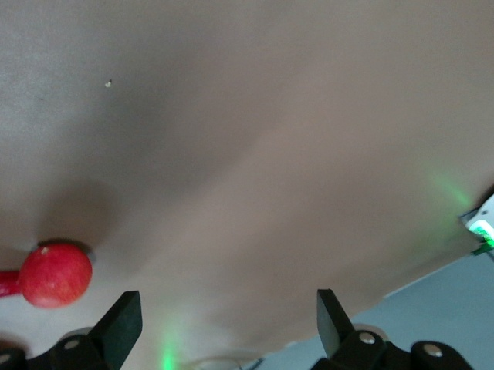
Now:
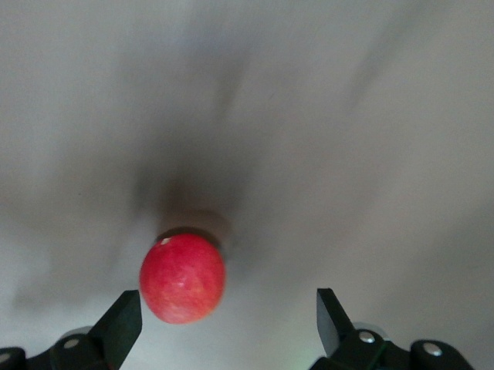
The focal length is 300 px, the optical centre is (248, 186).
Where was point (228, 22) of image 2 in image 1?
[103, 131]
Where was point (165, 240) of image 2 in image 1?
[44, 250]
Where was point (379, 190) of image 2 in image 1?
[211, 228]
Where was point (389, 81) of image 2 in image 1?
[216, 175]
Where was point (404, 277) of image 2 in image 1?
[230, 276]
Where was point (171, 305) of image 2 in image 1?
[43, 298]
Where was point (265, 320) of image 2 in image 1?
hidden
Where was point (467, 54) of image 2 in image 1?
[265, 168]
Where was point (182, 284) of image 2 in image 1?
[53, 285]
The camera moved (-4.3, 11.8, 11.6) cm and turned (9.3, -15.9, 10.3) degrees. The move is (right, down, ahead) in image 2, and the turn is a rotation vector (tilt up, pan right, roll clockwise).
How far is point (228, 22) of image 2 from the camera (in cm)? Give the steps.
Match in image 1: (103, 131)
Lens distortion: small
Corrected for the turn = (103, 131) rotated by (-9.3, 15.9, -10.3) degrees = (194, 200)
Shift in y = 200 - 22 = 178 px
Pixels from centre = 200 - 186 = 14 px
Depth = (focal length · move down - pixels from centre · move ahead) / shift = (300 · 11.8 - 14 · 11.6) / 178 = (3540 - 162.4) / 178 = 3377.6 / 178 = 19.0 cm
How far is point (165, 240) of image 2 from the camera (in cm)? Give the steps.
Match in image 1: (44, 250)
Lens distortion: small
Corrected for the turn = (44, 250) rotated by (-9.3, 15.9, -10.3) degrees = (158, 318)
Shift in y = 318 - 240 = 78 px
Pixels from centre = 318 - 186 = 132 px
Depth = (focal length · move down - pixels from centre · move ahead) / shift = (300 · 11.8 - 132 · 11.6) / 78 = (3540 - 1531.2) / 78 = 2008.8 / 78 = 25.8 cm
